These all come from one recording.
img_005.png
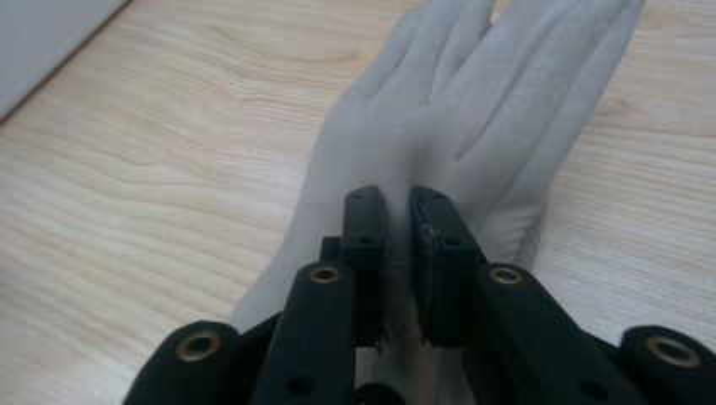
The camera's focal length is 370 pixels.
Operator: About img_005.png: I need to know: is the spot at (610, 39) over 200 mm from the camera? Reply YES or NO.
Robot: NO.
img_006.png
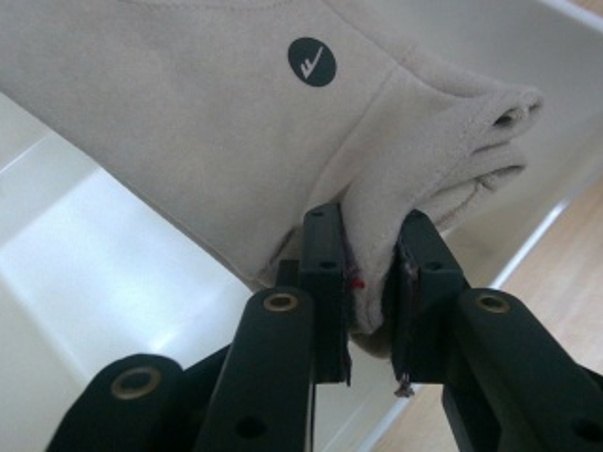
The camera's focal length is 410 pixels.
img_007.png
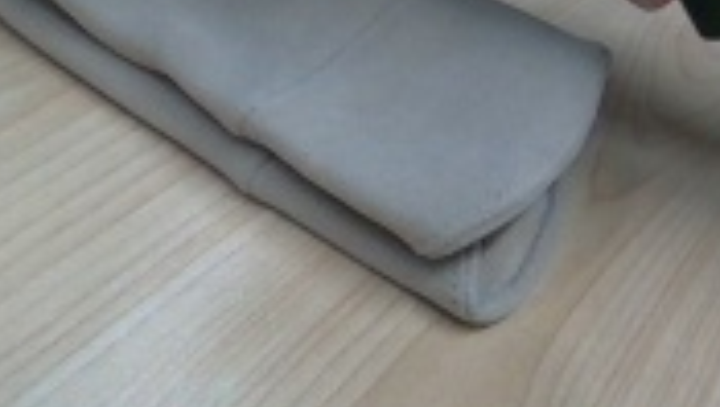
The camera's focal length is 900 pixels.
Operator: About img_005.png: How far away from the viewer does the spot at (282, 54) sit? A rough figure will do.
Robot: 199 mm.
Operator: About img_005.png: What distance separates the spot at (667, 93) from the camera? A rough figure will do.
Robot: 156 mm.
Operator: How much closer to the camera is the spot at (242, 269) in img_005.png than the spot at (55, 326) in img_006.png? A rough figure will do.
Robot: 91 mm.
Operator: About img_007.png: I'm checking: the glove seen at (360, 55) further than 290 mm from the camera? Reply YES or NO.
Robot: NO.
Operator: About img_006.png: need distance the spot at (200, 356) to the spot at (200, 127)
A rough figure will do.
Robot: 144 mm.
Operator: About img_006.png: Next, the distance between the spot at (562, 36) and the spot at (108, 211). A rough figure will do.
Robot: 327 mm.
